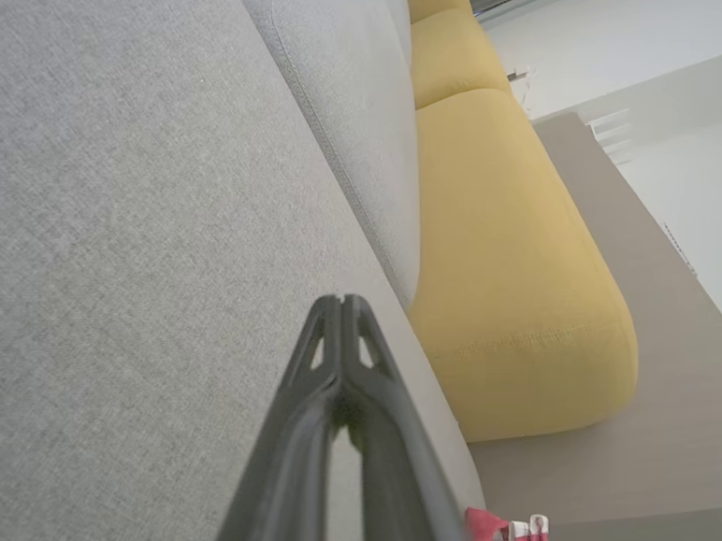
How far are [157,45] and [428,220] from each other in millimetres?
896

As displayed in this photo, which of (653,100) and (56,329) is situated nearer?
(56,329)

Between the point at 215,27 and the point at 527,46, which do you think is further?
the point at 527,46

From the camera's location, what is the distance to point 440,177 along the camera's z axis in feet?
3.961

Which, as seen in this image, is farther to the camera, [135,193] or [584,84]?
[584,84]

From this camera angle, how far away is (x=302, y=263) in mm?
300

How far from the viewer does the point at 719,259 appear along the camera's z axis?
1377 millimetres

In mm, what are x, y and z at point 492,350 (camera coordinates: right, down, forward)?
(220, 135, 780)

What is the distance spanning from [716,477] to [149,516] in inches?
37.17

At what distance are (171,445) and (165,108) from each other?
151 mm

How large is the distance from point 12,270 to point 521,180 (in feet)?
3.497

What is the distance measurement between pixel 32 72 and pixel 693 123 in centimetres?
226.9

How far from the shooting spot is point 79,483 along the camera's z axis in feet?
0.445

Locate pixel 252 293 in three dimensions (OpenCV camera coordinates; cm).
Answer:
(-5.6, 1.2, 23.7)

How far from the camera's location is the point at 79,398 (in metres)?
0.140

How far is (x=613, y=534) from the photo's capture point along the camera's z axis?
32.32 inches

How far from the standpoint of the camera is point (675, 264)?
1.119 m

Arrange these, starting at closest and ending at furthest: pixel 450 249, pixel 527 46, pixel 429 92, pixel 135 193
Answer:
pixel 135 193 < pixel 450 249 < pixel 429 92 < pixel 527 46

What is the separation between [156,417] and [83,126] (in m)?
0.113

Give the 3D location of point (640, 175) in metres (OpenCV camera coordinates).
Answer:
(1.074, -0.368, 1.789)

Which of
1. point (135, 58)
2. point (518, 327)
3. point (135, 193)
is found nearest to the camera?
point (135, 193)

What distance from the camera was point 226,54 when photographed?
0.288m

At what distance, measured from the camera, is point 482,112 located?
4.653 feet
